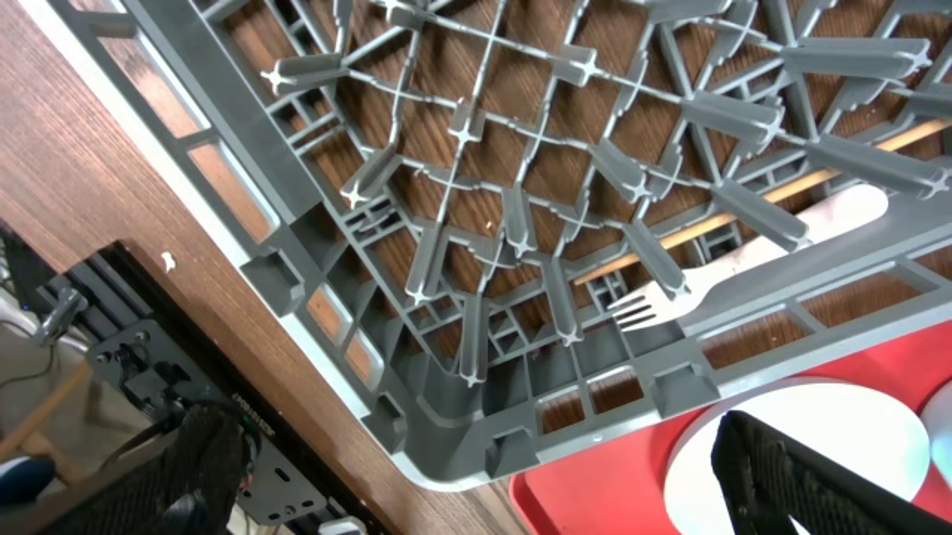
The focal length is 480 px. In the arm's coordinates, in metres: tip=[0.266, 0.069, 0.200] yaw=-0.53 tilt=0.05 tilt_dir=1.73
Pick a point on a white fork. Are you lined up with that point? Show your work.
White fork: at (857, 205)
Spot straight below the gripper: (486, 188)
Gap right in the picture: about 0.197 m
Gap up in the picture: about 0.000 m
Picture right, in the arm's axes = (cos(yaw), sin(yaw)) = (cos(-0.53), sin(-0.53)) = (0.863, -0.506)
Picture up, in the arm's axes = (-sin(yaw), cos(yaw)) = (0.506, 0.863)
Move = gap right * picture right + gap up * picture up = 0.197 * (0.863, -0.506) + 0.000 * (0.506, 0.863) = (0.170, -0.100) m
Goal = tip + move = (0.266, 0.069) + (0.170, -0.100) = (0.436, -0.031) m
Distance to move = sqrt(0.170^2 + (-0.100)^2) = 0.197 m
Lined up (within 0.02 m)? 0.197 >= 0.02, so no
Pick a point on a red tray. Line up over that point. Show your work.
Red tray: at (586, 495)
Spot straight below the gripper: (486, 188)
Gap right in the picture: about 0.087 m
Gap up in the picture: about -0.262 m
Picture right, in the arm's axes = (cos(yaw), sin(yaw)) = (cos(-0.53), sin(-0.53)) = (0.863, -0.506)
Picture up, in the arm's axes = (-sin(yaw), cos(yaw)) = (0.506, 0.863)
Move = gap right * picture right + gap up * picture up = 0.087 * (0.863, -0.506) + (-0.262) * (0.506, 0.863) = (-0.057, -0.270) m
Goal = tip + move = (0.266, 0.069) + (-0.057, -0.270) = (0.209, -0.201) m
Distance to move = sqrt((-0.057)^2 + (-0.270)^2) = 0.276 m
Lined up already (within 0.02 m)? 0.276 >= 0.02, so no
